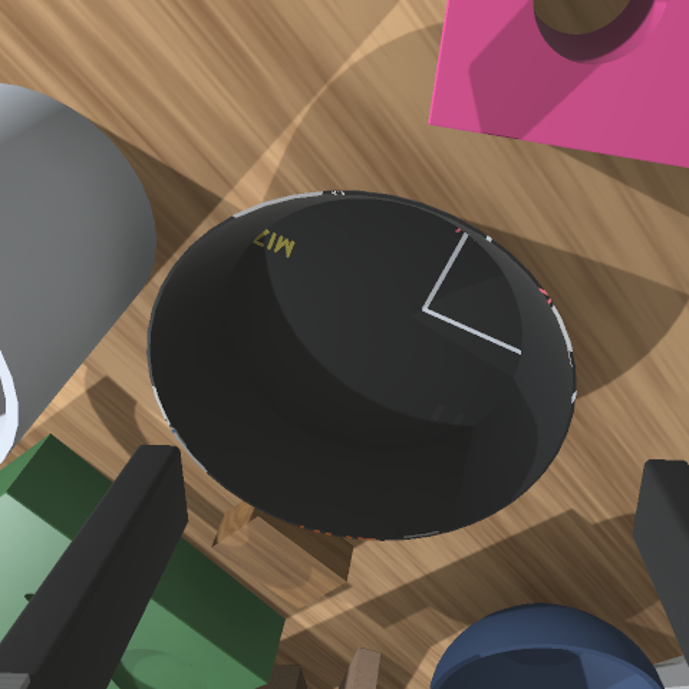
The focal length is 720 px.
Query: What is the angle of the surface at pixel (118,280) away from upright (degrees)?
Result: 0
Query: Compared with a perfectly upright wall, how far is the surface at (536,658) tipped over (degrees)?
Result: 90
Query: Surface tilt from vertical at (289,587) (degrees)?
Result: 90
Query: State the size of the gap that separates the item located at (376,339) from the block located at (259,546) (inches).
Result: 1.0
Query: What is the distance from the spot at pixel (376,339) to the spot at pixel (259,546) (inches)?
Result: 4.4
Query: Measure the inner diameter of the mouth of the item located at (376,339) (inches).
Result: 5.5
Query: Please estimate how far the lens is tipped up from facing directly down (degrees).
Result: 35
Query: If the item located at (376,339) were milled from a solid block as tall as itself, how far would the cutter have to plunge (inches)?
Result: 1.3
